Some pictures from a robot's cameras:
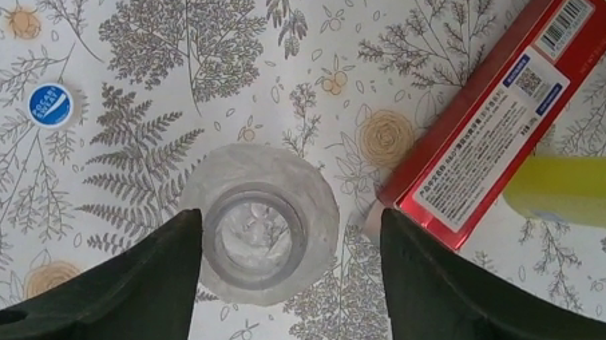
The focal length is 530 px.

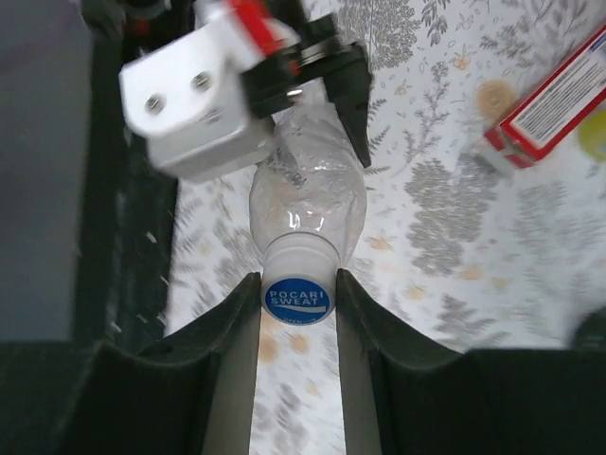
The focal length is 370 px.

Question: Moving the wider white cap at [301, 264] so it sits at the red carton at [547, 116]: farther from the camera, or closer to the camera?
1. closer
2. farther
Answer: 2.

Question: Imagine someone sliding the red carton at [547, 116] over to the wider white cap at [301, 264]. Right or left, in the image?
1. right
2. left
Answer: 2.

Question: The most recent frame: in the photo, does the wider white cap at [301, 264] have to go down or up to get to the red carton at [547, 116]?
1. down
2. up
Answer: 2.

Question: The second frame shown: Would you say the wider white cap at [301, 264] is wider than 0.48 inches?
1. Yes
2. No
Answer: 1.

